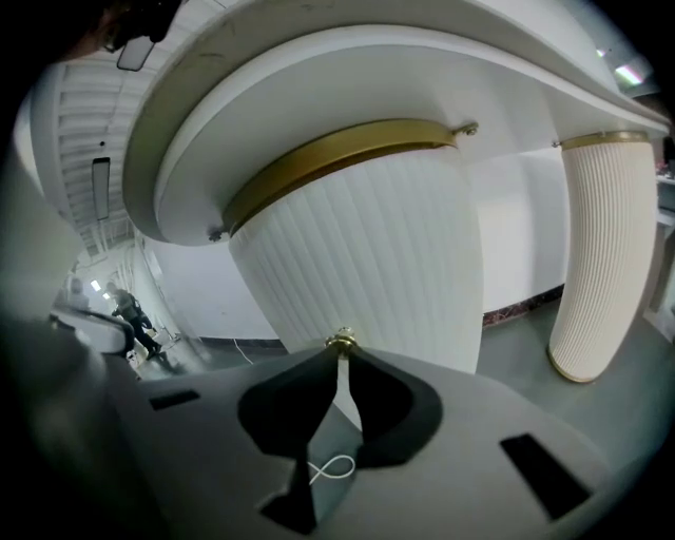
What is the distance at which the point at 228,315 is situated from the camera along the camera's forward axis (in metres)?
1.182

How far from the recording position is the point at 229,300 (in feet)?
3.556

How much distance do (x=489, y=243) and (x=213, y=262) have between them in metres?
1.644

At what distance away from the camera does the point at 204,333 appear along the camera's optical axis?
1591 millimetres

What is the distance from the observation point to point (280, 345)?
1102 millimetres

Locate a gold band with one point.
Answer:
(327, 154)

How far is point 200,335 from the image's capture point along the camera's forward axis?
5.497 feet

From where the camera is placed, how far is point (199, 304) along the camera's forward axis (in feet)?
4.287

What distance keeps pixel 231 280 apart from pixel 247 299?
17.6cm

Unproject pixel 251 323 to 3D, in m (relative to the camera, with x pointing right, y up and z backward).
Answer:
(-0.707, -0.436, -1.107)

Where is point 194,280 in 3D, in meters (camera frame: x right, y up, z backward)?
(-1.384, -0.117, -1.174)

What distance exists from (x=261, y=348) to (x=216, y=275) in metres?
0.687

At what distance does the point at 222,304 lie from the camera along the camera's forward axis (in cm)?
114.8

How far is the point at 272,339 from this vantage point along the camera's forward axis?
1.108 m

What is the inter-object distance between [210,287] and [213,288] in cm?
5.3
